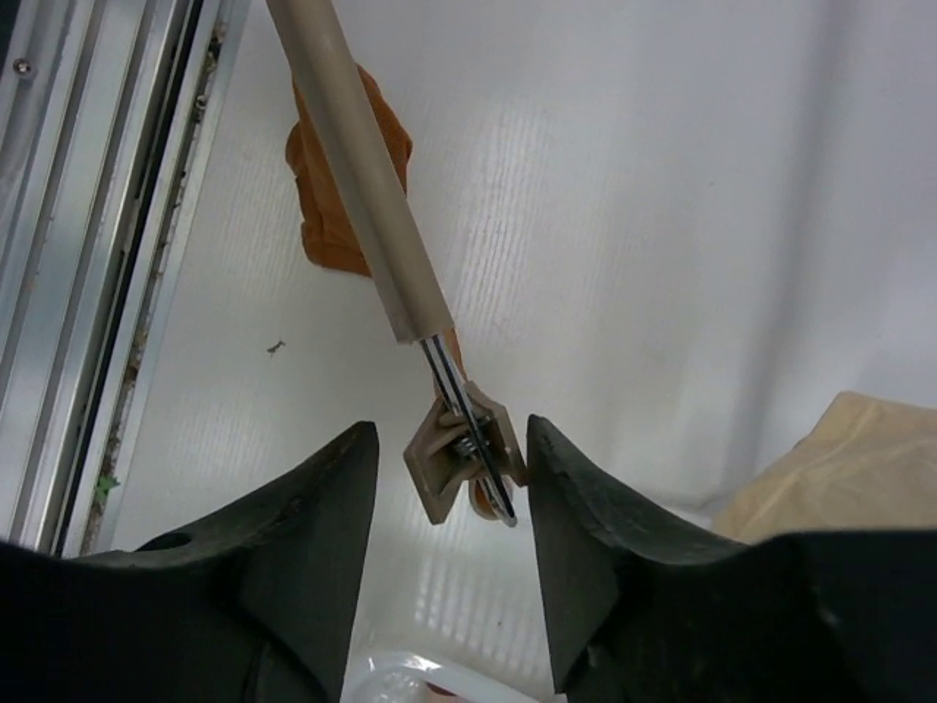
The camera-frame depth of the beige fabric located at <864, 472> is 24.1 cm.
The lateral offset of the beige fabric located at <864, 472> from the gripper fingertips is 17.1 cm to the right.
